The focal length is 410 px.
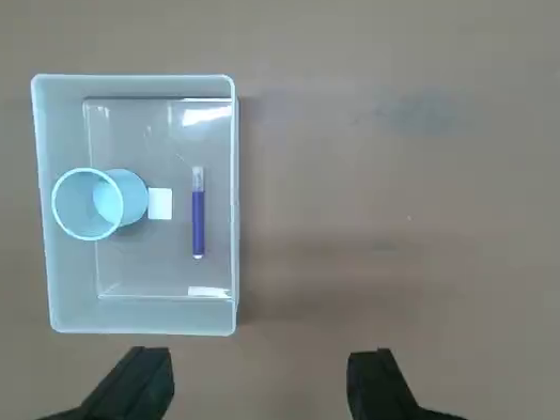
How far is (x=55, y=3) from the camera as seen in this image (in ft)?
1.913

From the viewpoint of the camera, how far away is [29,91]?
0.599 metres

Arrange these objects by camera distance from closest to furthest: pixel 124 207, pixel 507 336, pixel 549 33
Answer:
pixel 124 207, pixel 549 33, pixel 507 336

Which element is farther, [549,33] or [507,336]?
[507,336]

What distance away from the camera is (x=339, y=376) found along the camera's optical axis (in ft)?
2.068

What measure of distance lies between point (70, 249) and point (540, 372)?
0.721 metres

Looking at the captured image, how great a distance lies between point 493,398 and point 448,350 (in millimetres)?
112

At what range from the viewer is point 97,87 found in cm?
54.3

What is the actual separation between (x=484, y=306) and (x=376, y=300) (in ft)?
0.540

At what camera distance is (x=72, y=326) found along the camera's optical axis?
544 millimetres

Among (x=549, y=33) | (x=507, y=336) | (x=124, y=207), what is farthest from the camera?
(x=507, y=336)

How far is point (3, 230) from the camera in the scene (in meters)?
0.624

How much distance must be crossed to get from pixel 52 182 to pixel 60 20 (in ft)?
0.771

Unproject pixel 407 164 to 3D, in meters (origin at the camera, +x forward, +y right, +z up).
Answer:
(0.590, 0.183, 0.066)

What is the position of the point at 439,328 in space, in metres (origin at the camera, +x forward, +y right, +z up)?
(0.617, 0.244, -0.181)

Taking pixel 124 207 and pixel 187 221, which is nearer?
pixel 124 207

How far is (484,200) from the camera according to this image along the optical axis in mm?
592

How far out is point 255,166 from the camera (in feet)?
1.964

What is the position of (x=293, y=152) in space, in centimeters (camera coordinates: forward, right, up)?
(59.4, 2.0, 8.2)

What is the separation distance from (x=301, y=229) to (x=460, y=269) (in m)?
0.244

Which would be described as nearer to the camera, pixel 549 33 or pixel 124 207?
pixel 124 207

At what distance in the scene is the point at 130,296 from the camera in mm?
625

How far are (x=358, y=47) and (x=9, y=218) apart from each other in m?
0.566
